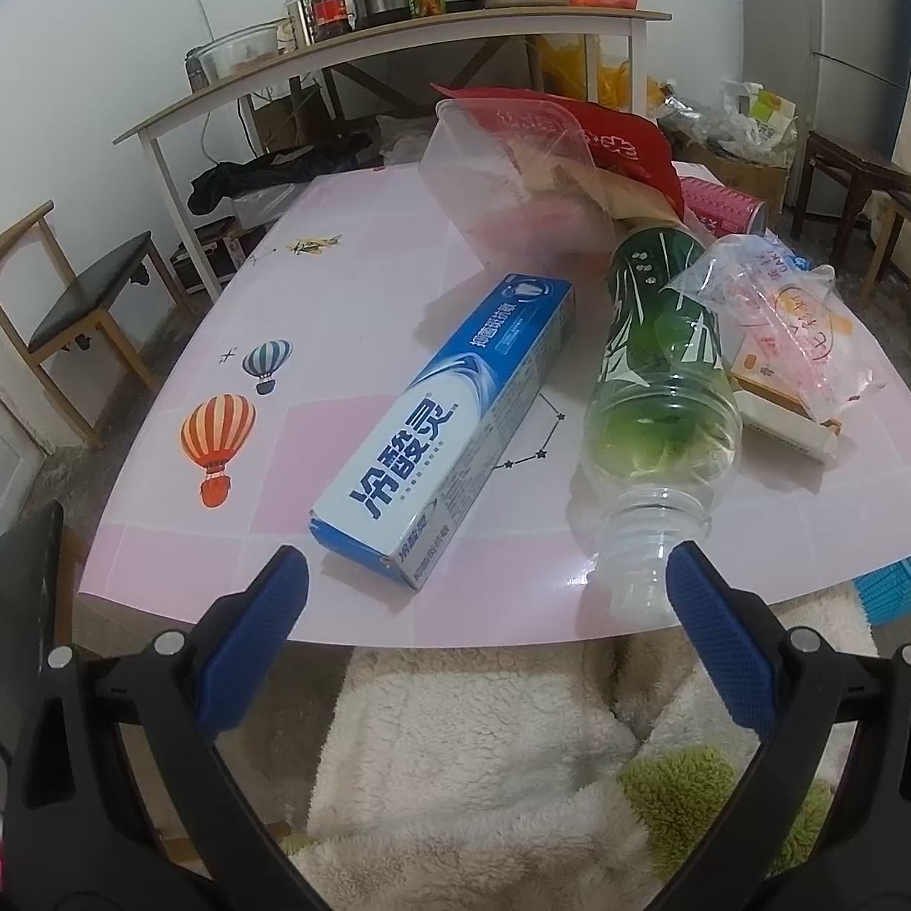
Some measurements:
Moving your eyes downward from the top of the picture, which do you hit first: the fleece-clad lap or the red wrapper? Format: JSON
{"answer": "the red wrapper"}

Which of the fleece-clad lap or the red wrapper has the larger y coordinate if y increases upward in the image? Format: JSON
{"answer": "the red wrapper"}

